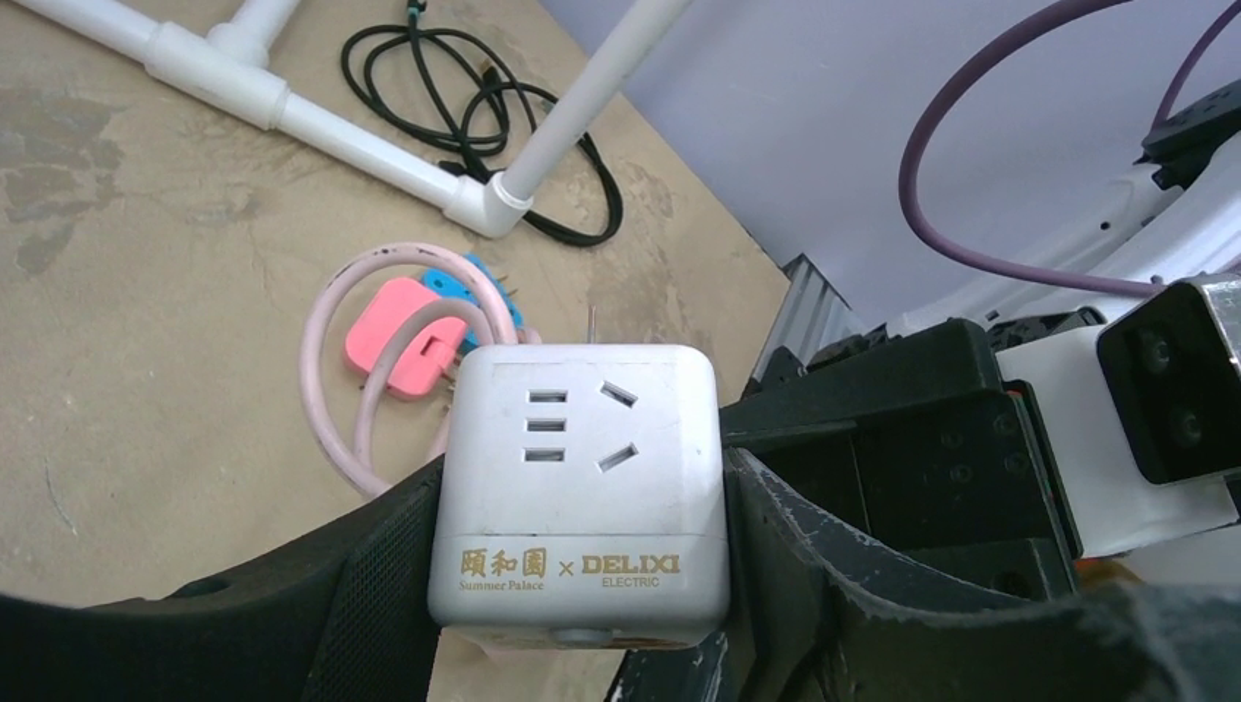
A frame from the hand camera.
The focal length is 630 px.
Looking at the picture, what's the actual width of the plug at (x=580, y=552)? A rough figure will do. Answer in a sentence.
It's about 2 in across.
For this photo, is the pipe at (x=605, y=73) or the plug at (x=580, y=552) closer to the camera? Tell me briefly.
Should be the plug.
